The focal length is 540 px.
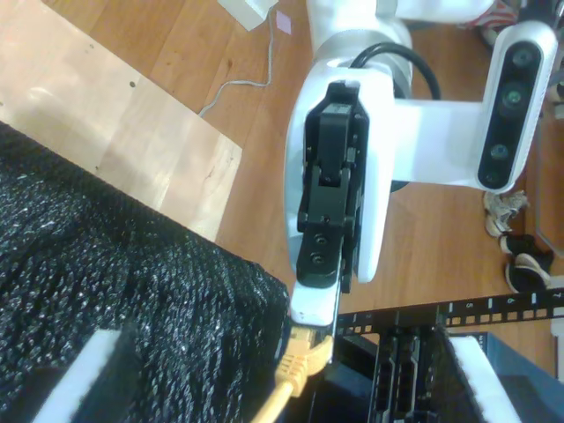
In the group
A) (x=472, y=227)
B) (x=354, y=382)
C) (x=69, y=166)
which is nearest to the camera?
(x=69, y=166)

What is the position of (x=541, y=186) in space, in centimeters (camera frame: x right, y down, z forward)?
(134.8, -12.2, 288.3)

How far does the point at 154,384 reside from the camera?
519 mm

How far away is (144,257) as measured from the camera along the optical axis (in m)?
0.528

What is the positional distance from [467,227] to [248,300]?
7.406 ft

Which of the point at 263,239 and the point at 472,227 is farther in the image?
the point at 472,227

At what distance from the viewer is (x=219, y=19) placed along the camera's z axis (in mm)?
1979

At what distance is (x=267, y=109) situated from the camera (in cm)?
200.7

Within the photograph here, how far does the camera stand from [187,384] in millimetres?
543

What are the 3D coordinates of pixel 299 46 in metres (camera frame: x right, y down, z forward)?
(0.044, -0.672, 2.218)

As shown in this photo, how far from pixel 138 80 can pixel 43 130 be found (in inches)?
5.73

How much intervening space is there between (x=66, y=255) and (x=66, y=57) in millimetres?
270

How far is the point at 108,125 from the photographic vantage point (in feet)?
2.116

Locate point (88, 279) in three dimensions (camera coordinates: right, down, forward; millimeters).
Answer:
(-180, 64, 488)

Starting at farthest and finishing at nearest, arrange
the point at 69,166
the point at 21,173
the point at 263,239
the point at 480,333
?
the point at 263,239 → the point at 480,333 → the point at 69,166 → the point at 21,173

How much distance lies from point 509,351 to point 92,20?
150.8 centimetres

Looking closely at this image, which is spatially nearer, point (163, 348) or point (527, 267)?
point (163, 348)

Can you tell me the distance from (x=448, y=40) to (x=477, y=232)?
1.067m

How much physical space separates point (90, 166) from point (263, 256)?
1249mm

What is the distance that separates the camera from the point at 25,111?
58.3 centimetres

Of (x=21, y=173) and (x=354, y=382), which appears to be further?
(x=354, y=382)

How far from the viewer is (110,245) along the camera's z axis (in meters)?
0.505

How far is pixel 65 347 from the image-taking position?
0.468m
